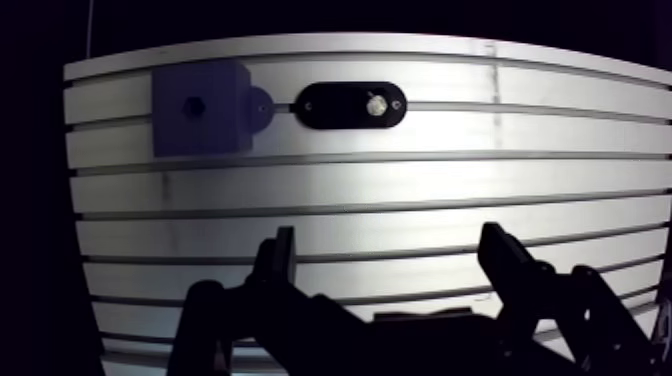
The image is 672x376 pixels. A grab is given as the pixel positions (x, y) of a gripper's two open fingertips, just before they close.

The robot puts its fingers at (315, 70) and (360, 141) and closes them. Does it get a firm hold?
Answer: Yes

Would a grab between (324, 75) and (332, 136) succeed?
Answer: Yes

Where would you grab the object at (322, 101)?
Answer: [[350, 142], [353, 66]]

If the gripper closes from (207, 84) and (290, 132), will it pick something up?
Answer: No

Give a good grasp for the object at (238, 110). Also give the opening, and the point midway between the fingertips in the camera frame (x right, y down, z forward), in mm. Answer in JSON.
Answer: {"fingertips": [[215, 161], [220, 60]], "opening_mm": 90, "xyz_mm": [-90, -71, 319]}

